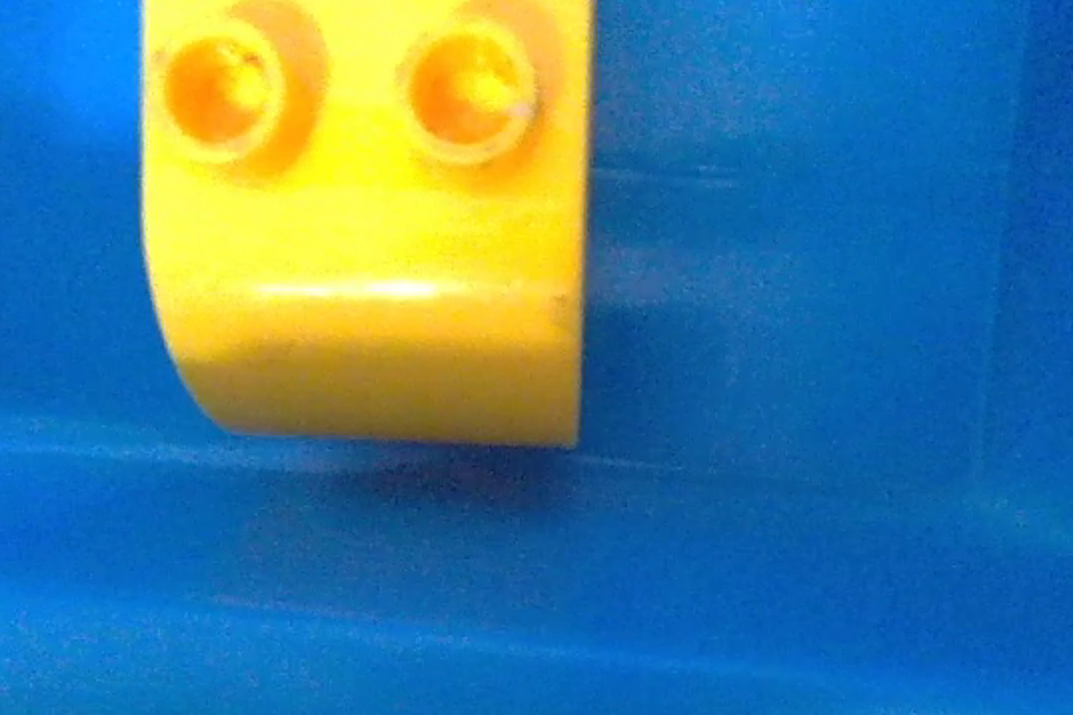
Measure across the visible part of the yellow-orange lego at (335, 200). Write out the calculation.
Real span: about 3.1 cm
Opposite edges: (144, 200), (584, 200)
Span in the image = 584 - 144 = 440 px
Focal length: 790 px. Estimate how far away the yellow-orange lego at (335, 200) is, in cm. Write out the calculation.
Depth = focal length * real span / span in the image = 790 * 3.1 / 440 = 5.6 cm
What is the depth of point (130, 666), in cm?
4.4
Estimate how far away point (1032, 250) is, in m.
0.08
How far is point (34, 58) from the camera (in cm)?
9.3
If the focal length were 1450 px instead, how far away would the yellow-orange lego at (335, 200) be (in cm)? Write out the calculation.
Depth = focal length * real span / span in the image = 1450 * 3.1 / 440 = 10.2 cm
